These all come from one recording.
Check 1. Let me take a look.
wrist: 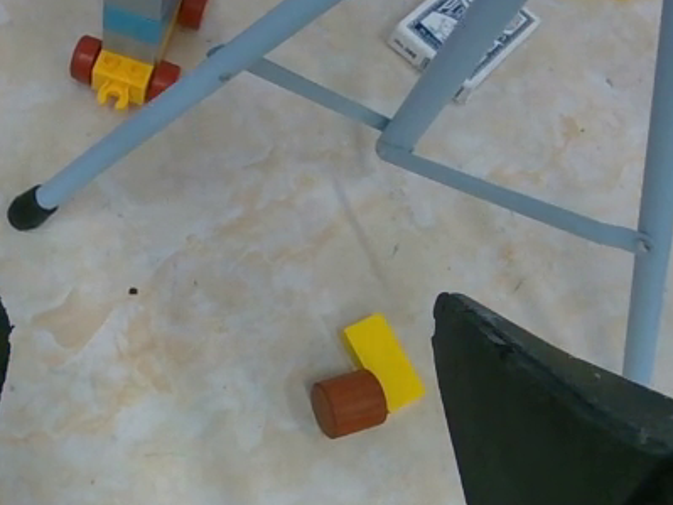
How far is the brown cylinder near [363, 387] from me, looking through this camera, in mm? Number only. 379
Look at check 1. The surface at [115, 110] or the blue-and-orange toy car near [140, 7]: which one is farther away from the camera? surface at [115, 110]
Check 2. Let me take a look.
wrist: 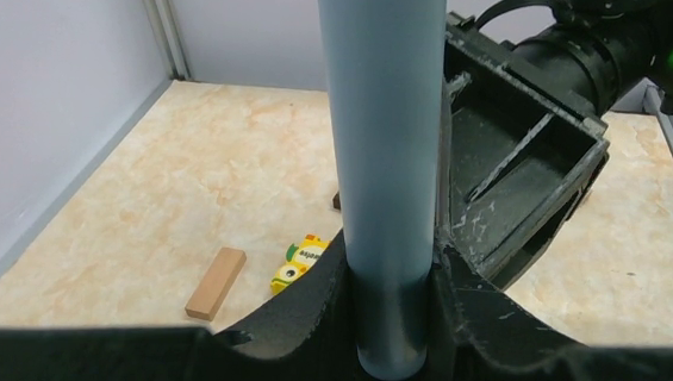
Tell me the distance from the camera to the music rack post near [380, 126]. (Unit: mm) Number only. 77
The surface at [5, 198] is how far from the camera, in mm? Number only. 592
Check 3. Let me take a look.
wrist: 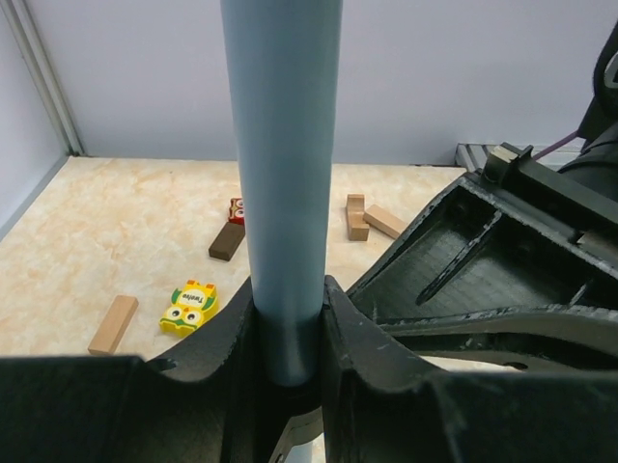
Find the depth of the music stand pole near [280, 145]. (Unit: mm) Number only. 71
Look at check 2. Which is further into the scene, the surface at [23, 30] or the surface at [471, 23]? surface at [23, 30]
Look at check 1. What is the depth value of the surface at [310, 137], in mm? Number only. 453
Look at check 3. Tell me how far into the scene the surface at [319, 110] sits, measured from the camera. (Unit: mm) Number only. 69
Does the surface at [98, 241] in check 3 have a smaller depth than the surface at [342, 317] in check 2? no
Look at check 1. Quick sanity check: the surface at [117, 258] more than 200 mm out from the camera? yes
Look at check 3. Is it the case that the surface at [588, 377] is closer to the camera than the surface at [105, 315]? yes
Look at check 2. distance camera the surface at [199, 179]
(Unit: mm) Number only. 636
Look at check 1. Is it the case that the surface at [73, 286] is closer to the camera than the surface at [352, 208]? yes
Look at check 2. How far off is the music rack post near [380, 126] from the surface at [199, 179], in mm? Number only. 583
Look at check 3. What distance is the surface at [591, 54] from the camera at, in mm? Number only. 666
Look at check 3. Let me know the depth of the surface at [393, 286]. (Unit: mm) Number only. 166
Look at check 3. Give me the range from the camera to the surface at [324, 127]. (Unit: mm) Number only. 72
